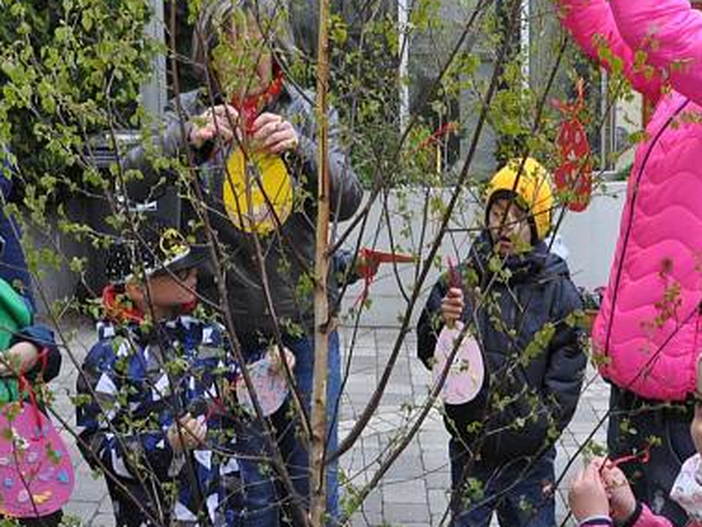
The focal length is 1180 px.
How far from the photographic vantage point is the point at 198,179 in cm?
194

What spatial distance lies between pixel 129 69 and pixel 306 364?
4.73 feet

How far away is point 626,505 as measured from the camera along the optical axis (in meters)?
2.18

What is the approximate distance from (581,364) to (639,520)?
1270 mm

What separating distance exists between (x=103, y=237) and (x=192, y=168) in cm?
21

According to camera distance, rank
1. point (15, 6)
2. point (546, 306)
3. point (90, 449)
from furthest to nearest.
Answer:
point (546, 306) > point (90, 449) > point (15, 6)

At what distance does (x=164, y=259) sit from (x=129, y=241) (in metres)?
0.33

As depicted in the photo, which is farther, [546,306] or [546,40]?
[546,306]

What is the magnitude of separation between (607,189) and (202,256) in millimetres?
1096

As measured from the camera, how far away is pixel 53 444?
7.51 ft

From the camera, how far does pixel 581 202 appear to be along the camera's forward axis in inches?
73.2

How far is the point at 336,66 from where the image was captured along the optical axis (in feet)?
6.92

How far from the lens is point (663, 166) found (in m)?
2.26

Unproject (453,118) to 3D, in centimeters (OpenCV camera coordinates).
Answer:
(18, -26, 209)

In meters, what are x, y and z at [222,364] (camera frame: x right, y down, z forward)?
(-0.26, 0.21, 2.44)

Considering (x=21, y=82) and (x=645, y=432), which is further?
(x=645, y=432)

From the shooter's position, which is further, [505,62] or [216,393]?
[216,393]

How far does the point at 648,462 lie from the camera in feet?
7.94

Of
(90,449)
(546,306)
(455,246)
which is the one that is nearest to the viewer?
(455,246)

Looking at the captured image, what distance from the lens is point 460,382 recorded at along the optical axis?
2688 mm

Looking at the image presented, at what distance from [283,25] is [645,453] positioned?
109 cm

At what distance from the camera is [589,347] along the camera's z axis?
2.28 metres

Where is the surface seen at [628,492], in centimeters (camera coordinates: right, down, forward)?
(52, 42, 217)
